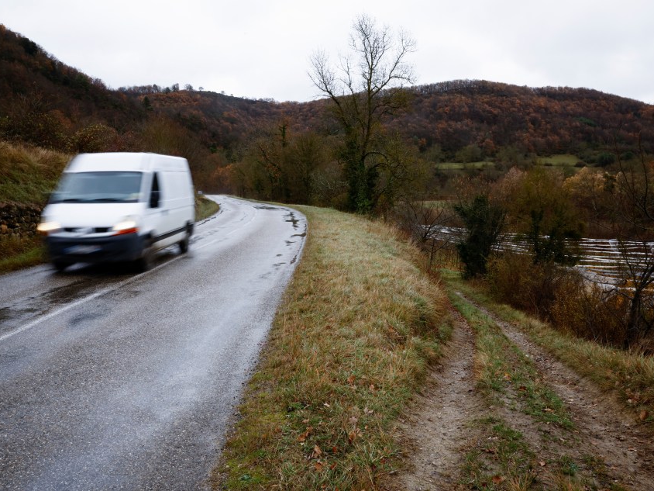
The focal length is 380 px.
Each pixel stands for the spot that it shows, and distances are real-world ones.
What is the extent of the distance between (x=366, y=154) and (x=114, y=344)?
25.8 meters

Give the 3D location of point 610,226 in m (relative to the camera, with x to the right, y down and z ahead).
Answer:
(6.27, -0.43, 8.33)

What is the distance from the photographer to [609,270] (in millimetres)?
24972

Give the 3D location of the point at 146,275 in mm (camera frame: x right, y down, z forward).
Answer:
(-4042, 674, 8529)

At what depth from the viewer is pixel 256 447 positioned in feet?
10.4

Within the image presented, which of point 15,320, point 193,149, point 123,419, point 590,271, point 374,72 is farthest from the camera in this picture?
point 193,149

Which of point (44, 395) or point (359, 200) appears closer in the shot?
point (44, 395)

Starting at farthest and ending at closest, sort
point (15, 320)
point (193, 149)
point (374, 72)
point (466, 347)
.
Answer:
point (193, 149)
point (374, 72)
point (466, 347)
point (15, 320)

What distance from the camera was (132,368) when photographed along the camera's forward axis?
4.42 meters

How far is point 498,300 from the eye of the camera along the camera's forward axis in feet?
56.3

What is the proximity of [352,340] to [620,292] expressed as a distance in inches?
249

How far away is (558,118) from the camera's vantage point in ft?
210

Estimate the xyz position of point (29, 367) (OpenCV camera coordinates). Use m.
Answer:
(-3.37, 1.38, 4.35)

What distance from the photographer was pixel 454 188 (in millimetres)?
33068

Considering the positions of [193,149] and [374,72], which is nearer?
[374,72]

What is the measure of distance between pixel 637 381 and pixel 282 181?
47.0 meters

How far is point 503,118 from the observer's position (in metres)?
68.7

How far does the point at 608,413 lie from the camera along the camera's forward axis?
14.5 feet

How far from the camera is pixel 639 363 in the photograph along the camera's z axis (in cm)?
489

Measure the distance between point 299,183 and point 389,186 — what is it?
2146cm

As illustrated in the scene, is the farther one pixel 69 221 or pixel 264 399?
pixel 69 221

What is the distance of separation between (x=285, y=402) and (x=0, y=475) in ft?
7.29

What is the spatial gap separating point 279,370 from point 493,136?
231 feet
